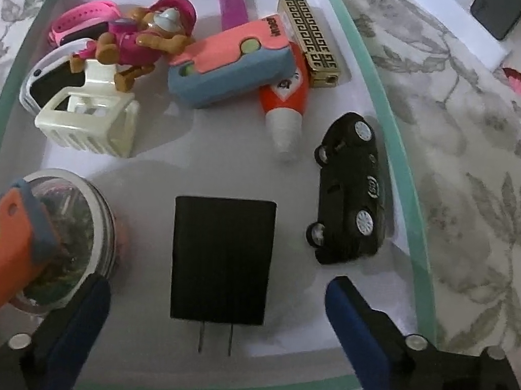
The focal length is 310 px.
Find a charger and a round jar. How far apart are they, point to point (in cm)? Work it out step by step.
Charger: pixel (222, 258), depth ~ 12.1 cm
Round jar: pixel (80, 220), depth ~ 13.3 cm
Offset in the image plane ~ 6.6 cm
Depth offset = 13.3 - 12.1 = 1.2 cm
Total distance = sqrt(offset in the image plane**2 + depth offset**2) = sqrt(6.6**2 + 1.2**2) = 6.7 cm
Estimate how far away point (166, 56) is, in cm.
17.1
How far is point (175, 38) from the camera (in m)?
0.15
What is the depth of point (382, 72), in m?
0.19
